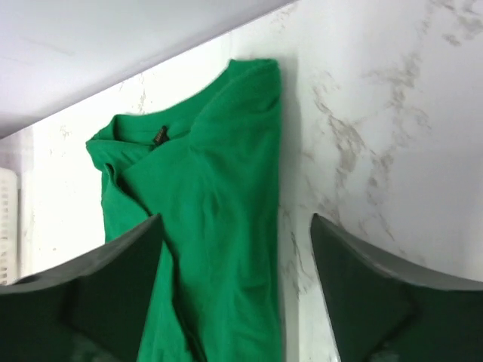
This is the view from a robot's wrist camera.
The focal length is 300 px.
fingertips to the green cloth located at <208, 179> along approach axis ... 3.4 cm.
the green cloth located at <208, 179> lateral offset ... 1.6 cm left.
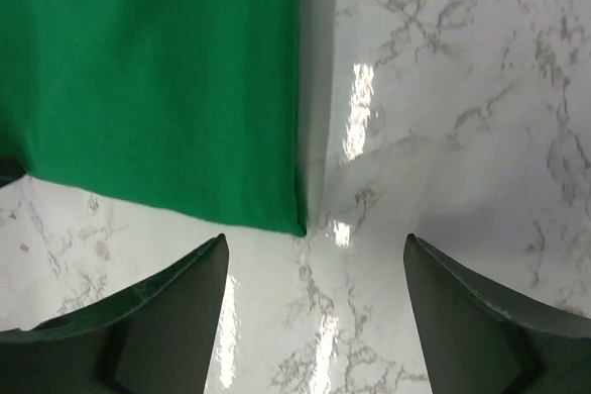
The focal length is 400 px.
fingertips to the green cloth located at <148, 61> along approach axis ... 6.3 cm.
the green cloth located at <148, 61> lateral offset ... 6.7 cm left.
